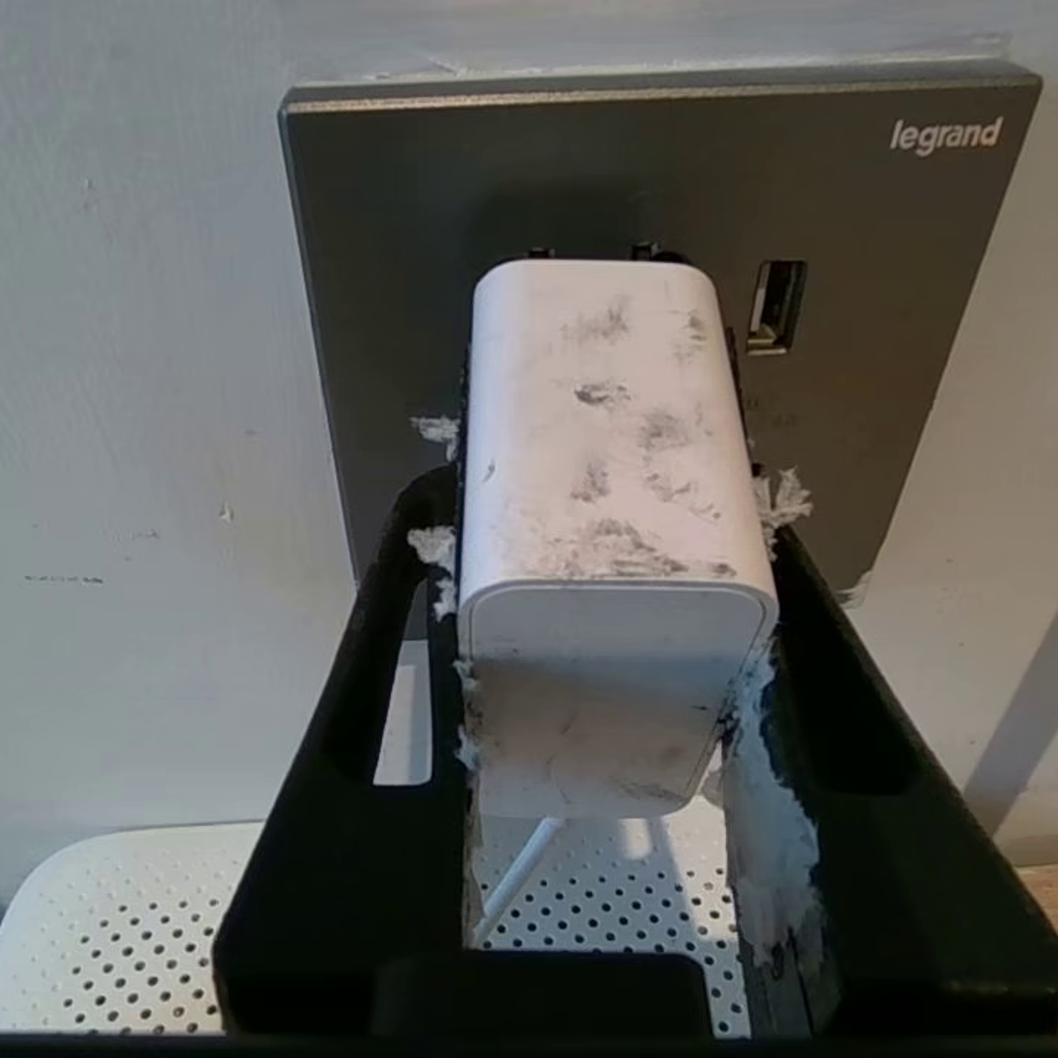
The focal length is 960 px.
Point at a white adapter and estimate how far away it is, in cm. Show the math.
Location: (613, 545)
Endpoints: (464, 536), (765, 541)
Apparent size = √((765 - 464)² + (541 - 536)²) = 301 px
Actual size ≈ 2.8 cm
Distance from the camera = focal length · actual size / apparent size = 960 · 2.8 / 301 = 8.9 cm
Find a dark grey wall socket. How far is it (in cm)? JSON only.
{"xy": [816, 178], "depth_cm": 10.6}
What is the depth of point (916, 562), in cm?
15.9
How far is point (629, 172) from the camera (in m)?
0.105
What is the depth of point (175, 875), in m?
0.198
